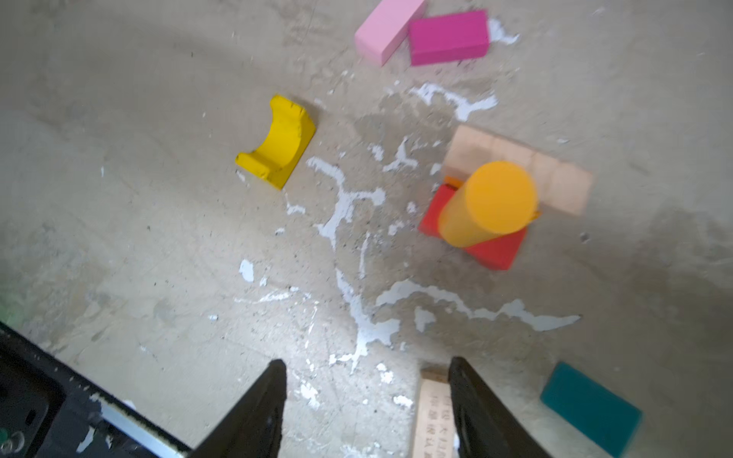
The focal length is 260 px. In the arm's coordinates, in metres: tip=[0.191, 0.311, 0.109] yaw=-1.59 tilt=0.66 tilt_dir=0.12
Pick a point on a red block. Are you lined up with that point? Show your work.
Red block: at (494, 253)
Going straight down, the gripper lands at: (378, 327)
Gap right in the picture ≈ 0.075 m
Gap up in the picture ≈ 0.047 m
Picture right, in the arm's axes = (cos(yaw), sin(yaw)) = (cos(-1.59), sin(-1.59)) = (-0.019, -1.000)
Picture up, in the arm's axes = (-sin(yaw), cos(yaw)) = (1.000, -0.019)
Move = gap right × picture right + gap up × picture up = 0.075 × (-0.019, -1.000) + 0.047 × (1.000, -0.019) = (0.046, -0.076) m
Target = tip + move = (0.191, 0.311) + (0.046, -0.076) = (0.237, 0.235) m
Length of the move = √(0.046² + (-0.076)²) = 0.089 m
Lined up (within 0.02 m)? 0.089 ≥ 0.02, so no
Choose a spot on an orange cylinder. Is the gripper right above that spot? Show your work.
Orange cylinder: at (490, 208)
Going straight down, the gripper lands at: (378, 327)
Gap right in the picture ≈ 0.052 m
Gap up in the picture ≈ 0.059 m
Picture right, in the arm's axes = (cos(yaw), sin(yaw)) = (cos(-1.59), sin(-1.59)) = (-0.019, -1.000)
Picture up, in the arm's axes = (-sin(yaw), cos(yaw)) = (1.000, -0.019)
Move = gap right × picture right + gap up × picture up = 0.052 × (-0.019, -1.000) + 0.059 × (1.000, -0.019) = (0.058, -0.053) m
Target = tip + move = (0.191, 0.311) + (0.058, -0.053) = (0.249, 0.258) m
Length of the move = √(0.058² + (-0.053)²) = 0.079 m
Lined up (within 0.02 m)? 0.079 ≥ 0.02, so no
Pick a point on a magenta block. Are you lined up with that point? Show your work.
Magenta block: at (446, 39)
Going straight down, the gripper lands at: (378, 327)
Gap right in the picture ≈ 0.058 m
Gap up in the picture ≈ 0.206 m
Picture right, in the arm's axes = (cos(yaw), sin(yaw)) = (cos(-1.59), sin(-1.59)) = (-0.019, -1.000)
Picture up, in the arm's axes = (-sin(yaw), cos(yaw)) = (1.000, -0.019)
Move = gap right × picture right + gap up × picture up = 0.058 × (-0.019, -1.000) + 0.206 × (1.000, -0.019) = (0.205, -0.062) m
Target = tip + move = (0.191, 0.311) + (0.205, -0.062) = (0.396, 0.249) m
Length of the move = √(0.205² + (-0.062)²) = 0.214 m
Lined up (within 0.02 m)? 0.214 ≥ 0.02, so no
